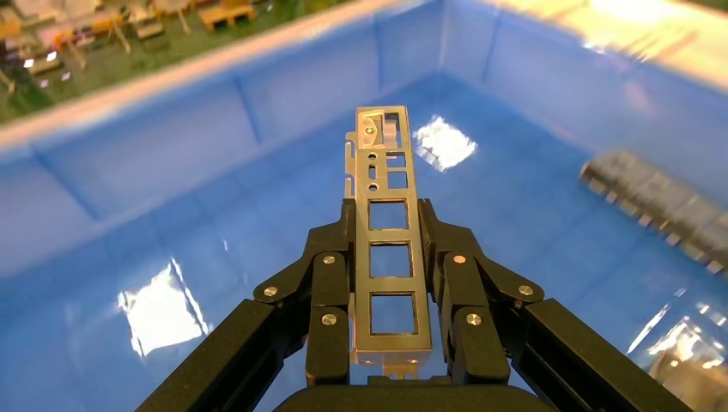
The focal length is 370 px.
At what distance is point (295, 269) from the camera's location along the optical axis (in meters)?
0.119

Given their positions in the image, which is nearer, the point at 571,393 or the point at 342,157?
the point at 571,393

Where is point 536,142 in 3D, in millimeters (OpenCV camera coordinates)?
(134, -53, 290)

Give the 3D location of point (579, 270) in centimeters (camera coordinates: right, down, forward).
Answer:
(12.6, 3.6, 21.9)

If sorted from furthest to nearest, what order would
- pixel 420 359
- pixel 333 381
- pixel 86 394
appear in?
pixel 86 394, pixel 420 359, pixel 333 381

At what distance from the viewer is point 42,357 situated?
20.5cm

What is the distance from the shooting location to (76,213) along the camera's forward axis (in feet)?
0.789

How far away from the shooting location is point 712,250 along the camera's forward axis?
20.7 centimetres

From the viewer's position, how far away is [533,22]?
0.268 meters

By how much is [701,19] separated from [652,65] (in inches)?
10.41

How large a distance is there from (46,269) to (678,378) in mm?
363

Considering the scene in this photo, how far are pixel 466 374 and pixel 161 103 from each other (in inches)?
9.19

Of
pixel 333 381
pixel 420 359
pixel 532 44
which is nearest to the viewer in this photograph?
pixel 333 381

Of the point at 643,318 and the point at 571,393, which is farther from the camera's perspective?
the point at 643,318

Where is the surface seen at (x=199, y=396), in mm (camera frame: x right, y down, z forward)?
(-33, 38, 75)

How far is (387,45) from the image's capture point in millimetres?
307

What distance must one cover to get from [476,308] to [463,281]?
0.47 inches

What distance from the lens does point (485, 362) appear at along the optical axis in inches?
3.20

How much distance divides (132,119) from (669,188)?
336mm

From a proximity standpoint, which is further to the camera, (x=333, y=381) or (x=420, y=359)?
(x=420, y=359)

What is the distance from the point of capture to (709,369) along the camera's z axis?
177 mm

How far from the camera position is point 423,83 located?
1.142 ft

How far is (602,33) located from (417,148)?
0.282m
